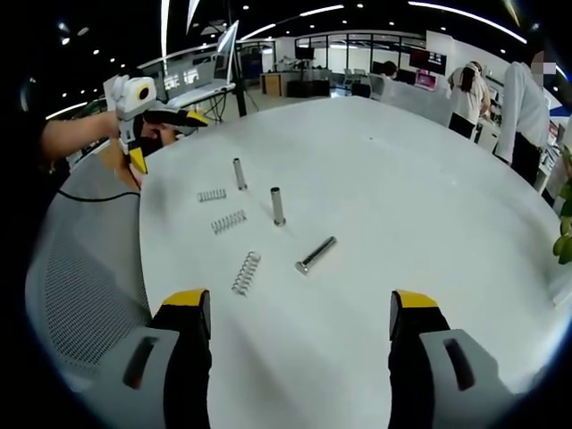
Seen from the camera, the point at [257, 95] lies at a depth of 432 cm.
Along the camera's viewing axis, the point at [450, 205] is 27 cm out.
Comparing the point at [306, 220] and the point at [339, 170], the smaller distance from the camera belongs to the point at [306, 220].
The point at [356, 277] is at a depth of 20 cm.
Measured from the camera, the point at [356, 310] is 17 cm away.
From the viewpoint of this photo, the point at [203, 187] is 34 cm away.
